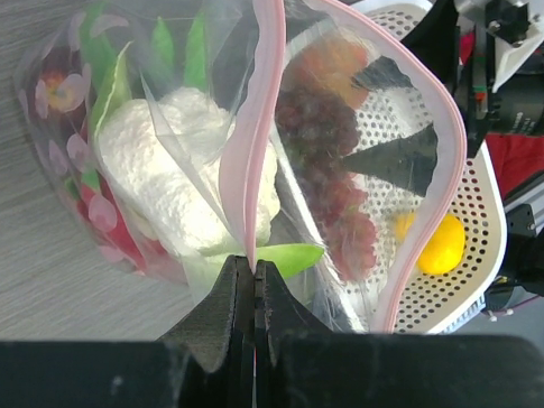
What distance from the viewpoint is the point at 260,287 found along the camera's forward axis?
0.376ft

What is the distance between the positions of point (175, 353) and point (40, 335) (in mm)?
428

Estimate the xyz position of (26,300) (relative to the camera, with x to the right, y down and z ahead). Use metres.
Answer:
(-0.221, 0.087, 0.386)

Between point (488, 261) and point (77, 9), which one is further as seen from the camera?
point (488, 261)

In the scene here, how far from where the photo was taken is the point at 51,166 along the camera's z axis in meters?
0.372

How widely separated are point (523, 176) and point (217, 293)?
0.658m

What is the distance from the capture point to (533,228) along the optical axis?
66.6 cm

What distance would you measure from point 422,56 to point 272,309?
11.78 inches

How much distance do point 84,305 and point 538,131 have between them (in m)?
0.404

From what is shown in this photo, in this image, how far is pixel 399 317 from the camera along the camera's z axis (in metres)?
0.524

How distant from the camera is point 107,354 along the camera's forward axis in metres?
0.033

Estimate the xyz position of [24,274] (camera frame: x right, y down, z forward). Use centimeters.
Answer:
(-22.1, 6.2, 38.4)

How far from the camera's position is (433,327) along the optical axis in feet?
1.644

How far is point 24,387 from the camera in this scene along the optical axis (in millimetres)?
31

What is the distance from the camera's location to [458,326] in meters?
0.637

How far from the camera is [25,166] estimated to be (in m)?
0.377

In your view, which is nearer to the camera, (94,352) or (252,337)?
(94,352)

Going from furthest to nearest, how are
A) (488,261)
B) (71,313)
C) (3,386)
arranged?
1. (488,261)
2. (71,313)
3. (3,386)

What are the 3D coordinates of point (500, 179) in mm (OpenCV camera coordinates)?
(321, -34, 622)

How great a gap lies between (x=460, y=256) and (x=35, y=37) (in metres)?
0.509

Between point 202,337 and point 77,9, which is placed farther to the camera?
point 77,9

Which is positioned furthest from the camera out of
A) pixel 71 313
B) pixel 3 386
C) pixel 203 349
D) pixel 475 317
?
pixel 475 317
